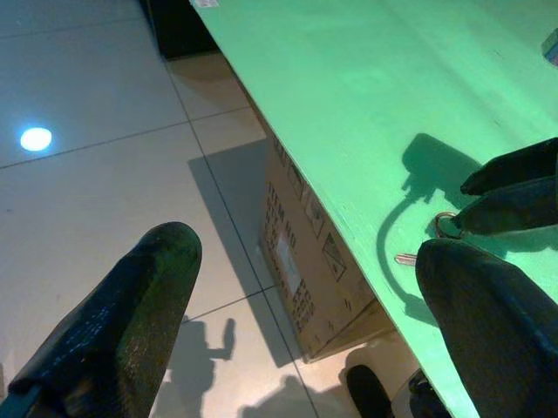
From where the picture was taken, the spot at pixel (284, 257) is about 64.0 centimetres away.
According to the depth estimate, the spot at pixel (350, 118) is 31.1 centimetres from the camera.
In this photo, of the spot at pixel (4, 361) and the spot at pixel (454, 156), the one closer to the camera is the spot at pixel (454, 156).
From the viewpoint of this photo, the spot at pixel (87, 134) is 92.3 centimetres away.
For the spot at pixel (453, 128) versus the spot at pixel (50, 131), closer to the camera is the spot at pixel (453, 128).
